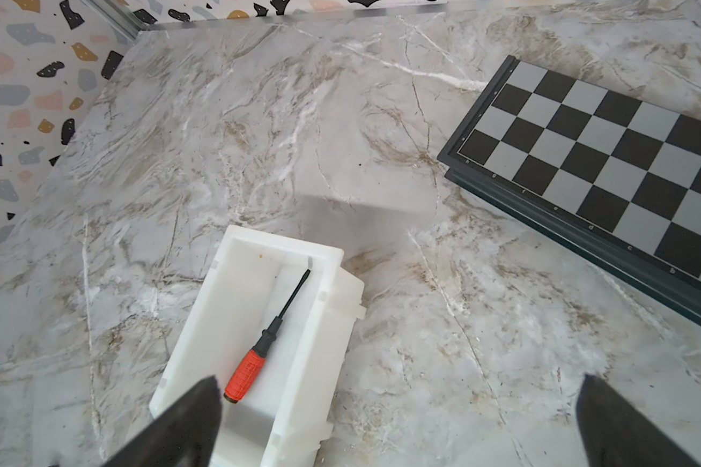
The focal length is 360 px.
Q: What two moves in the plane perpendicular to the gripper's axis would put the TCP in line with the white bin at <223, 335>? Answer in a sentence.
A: The in-plane displacement from the gripper axis to the white bin at <223, 335> amounts to 15.4 centimetres to the left and 16.3 centimetres down.
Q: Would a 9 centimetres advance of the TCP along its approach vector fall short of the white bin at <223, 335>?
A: yes
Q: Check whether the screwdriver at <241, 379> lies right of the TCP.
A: no
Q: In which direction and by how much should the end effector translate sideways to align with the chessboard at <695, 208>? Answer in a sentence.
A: Lining my fingers up with the chessboard at <695, 208> takes a sideways move of 20.8 centimetres to the right.
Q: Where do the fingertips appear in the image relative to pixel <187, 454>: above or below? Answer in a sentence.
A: In the image, the fingertips are above pixel <187, 454>.
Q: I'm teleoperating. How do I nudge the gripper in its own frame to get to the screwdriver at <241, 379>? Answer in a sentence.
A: The fingertips will meet the screwdriver at <241, 379> after a gripper-frame move of 13.9 centimetres to the left, 20.0 centimetres down and 15.7 centimetres forward.
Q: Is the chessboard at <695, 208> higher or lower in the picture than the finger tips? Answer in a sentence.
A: The chessboard at <695, 208> is higher in the picture.
